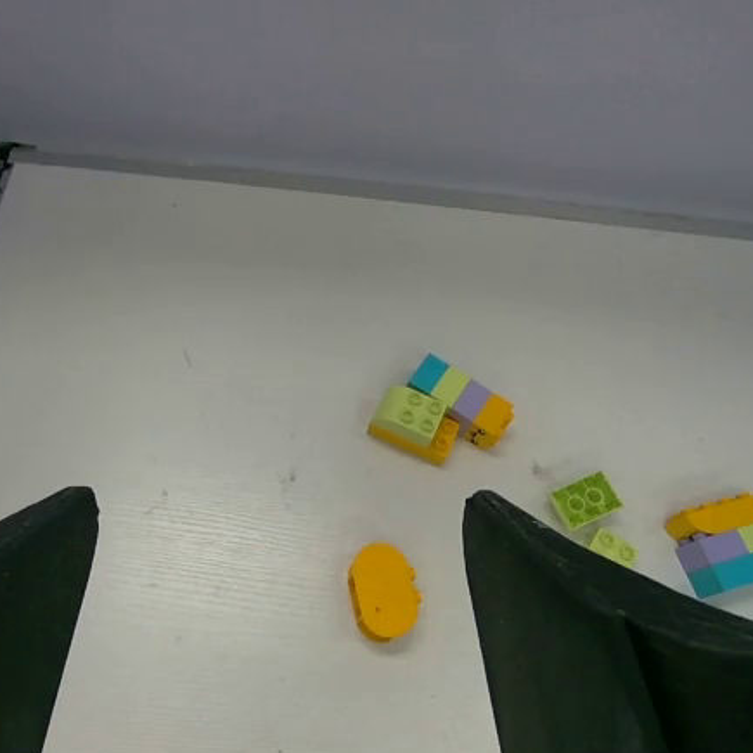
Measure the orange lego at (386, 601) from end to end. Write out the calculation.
True size ≈ 6.2 cm
Edge pixels: (374, 545), (395, 637)
Size in the image = √((395 − 374)² + (637 − 545)²) = 94 px
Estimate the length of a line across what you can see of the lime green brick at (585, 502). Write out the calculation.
True size ≈ 3.1 cm
Edge pixels: (575, 481), (594, 519)
Size in the image = √((594 − 575)² + (519 − 481)²) = 42 px
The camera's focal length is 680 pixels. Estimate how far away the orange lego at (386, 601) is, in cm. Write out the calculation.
Depth = focal length × true size / size in the image = 680 × 6.2 / 94 = 44.9 cm
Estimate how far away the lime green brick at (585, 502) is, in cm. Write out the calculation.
Depth = focal length × true size / size in the image = 680 × 3.1 / 42 = 50.2 cm
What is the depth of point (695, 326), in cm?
58.8
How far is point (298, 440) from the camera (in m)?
0.527
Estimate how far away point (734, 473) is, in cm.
53.1
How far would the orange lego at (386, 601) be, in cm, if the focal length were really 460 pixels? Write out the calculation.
Depth = focal length × true size / size in the image = 460 × 6.2 / 94 = 30.3 cm
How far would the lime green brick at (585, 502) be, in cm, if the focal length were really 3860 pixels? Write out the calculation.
Depth = focal length × true size / size in the image = 3860 × 3.1 / 42 = 284.9 cm
